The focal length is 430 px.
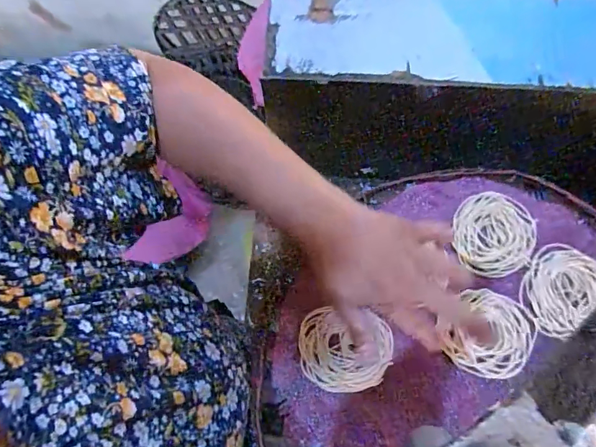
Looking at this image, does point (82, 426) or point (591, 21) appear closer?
point (82, 426)

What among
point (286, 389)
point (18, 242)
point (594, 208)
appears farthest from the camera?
point (594, 208)

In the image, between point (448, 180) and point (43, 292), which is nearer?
point (43, 292)

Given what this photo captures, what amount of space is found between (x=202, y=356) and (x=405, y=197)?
0.771ft

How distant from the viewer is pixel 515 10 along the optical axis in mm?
443

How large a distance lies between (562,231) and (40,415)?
421mm

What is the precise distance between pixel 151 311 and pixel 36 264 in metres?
0.083

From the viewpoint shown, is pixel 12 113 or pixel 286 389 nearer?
pixel 12 113

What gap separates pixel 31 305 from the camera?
21.4 centimetres

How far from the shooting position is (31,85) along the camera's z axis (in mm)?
252

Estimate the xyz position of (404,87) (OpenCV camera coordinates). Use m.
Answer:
(0.103, -0.131, 0.415)

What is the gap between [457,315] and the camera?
0.316 m

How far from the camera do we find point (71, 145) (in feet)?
0.859

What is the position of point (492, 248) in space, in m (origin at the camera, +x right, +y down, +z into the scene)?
(0.177, 0.022, 0.392)

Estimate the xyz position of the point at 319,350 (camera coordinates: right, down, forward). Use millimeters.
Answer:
(18, 108, 367)

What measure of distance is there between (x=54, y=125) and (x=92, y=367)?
5.54 inches

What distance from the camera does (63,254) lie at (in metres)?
0.237

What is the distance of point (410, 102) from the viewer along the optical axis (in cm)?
41.6

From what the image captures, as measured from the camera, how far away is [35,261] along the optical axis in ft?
0.726

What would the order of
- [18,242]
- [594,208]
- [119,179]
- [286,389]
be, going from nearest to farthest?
1. [18,242]
2. [119,179]
3. [286,389]
4. [594,208]

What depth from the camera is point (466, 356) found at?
14.47 inches

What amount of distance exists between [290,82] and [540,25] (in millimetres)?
265

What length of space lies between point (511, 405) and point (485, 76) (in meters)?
0.325
